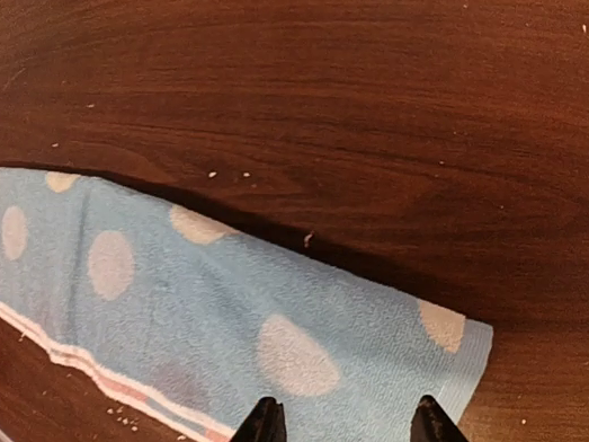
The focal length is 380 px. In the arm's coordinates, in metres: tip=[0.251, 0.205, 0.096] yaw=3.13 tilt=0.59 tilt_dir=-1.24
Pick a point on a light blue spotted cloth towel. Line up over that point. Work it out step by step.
Light blue spotted cloth towel: at (190, 318)
Where the gripper would land: (383, 352)
Offset right in the picture ~ -0.104 m
Offset up in the picture ~ 0.011 m
Picture right, in the arm's axes = (cos(yaw), sin(yaw)) = (cos(3.13), sin(3.13)) = (-1.000, 0.012)
Picture up, in the arm's axes = (-sin(yaw), cos(yaw)) = (-0.012, -1.000)
Move = offset right * picture right + offset up * picture up = -0.104 * (-1.000, 0.012) + 0.011 * (-0.012, -1.000) = (0.104, -0.012) m
New position = tip + move = (0.251, 0.205) + (0.104, -0.012) = (0.355, 0.193) m
Distance to move = sqrt(0.104**2 + (-0.012)**2) = 0.105 m
Lined up to begin with (within 0.02 m)? 0.105 >= 0.02, so no
